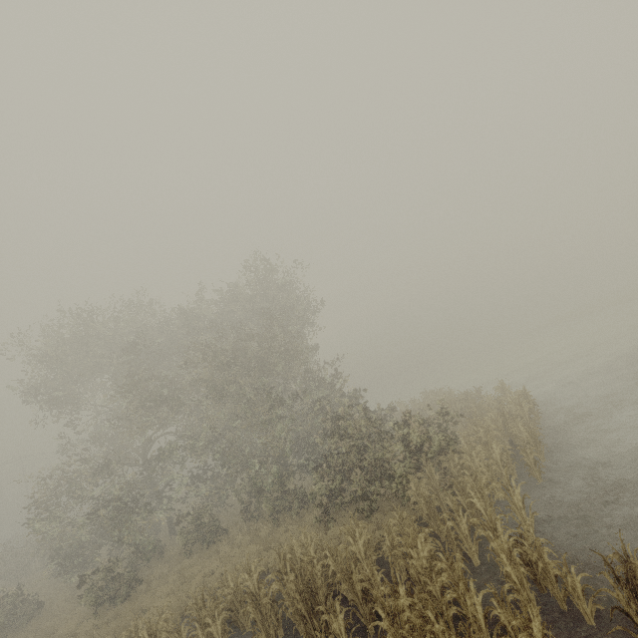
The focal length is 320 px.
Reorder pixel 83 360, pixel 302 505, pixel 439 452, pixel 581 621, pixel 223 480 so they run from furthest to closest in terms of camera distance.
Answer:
pixel 223 480 → pixel 83 360 → pixel 302 505 → pixel 439 452 → pixel 581 621

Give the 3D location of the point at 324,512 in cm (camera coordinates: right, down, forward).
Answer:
(24, 854, 1405)

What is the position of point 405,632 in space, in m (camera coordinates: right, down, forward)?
(1.66, 6.03, 6.13)

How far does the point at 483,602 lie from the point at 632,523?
4494 millimetres

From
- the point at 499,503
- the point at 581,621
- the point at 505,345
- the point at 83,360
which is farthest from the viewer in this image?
the point at 505,345

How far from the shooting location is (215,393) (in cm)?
1748

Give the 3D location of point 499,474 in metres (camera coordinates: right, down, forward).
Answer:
(7.07, 6.06, 12.47)

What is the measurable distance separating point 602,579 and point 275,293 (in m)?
19.6

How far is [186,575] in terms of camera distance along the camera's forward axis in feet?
48.9

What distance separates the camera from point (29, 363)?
73.3 feet

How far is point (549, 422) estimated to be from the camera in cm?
1669

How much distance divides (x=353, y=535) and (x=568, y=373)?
22.7 m

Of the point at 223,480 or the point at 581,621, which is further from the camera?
the point at 223,480

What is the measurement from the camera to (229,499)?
24.8 meters

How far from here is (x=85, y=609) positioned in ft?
54.9

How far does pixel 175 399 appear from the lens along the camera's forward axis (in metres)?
18.5

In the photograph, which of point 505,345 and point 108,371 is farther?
point 505,345

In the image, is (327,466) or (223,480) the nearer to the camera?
(327,466)

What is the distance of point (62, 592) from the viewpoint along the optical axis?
1981 cm

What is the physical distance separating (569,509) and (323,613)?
795 centimetres
